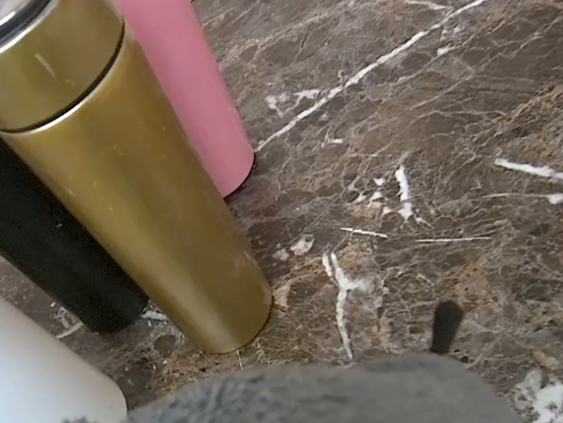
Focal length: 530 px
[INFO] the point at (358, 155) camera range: 38.9 cm
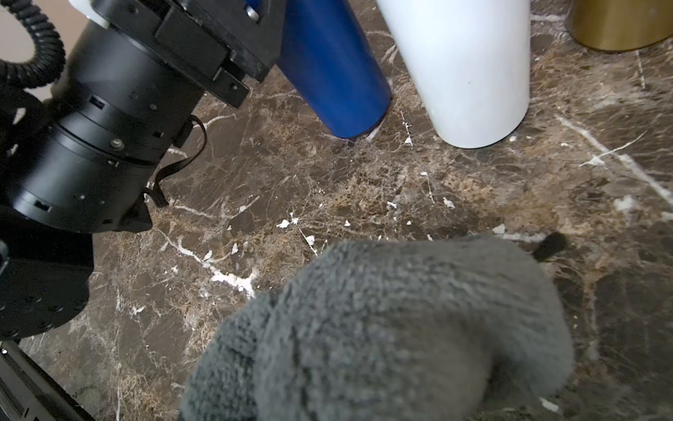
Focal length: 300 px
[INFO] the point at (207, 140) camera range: 39.0 cm
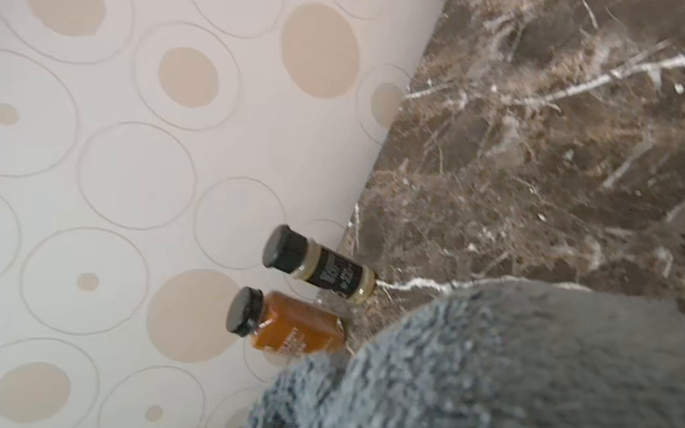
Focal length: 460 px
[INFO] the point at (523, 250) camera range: 32.5 cm
